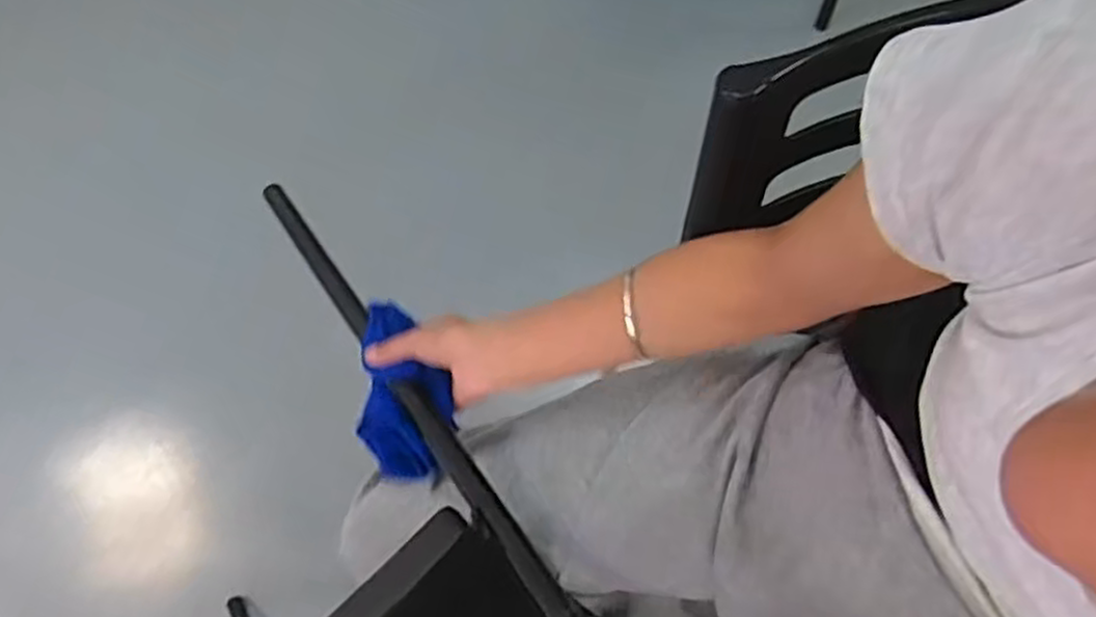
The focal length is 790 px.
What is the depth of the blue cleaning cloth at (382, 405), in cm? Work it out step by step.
Edges: (398, 305), (387, 478)
Physical size ≈ 14.3 cm
Size in the image = √((398 - 387)² + (478 - 305)²) = 173 px
Depth = focal length · physical size / size in the image = 790 · 14.3 / 173 = 65.3 cm
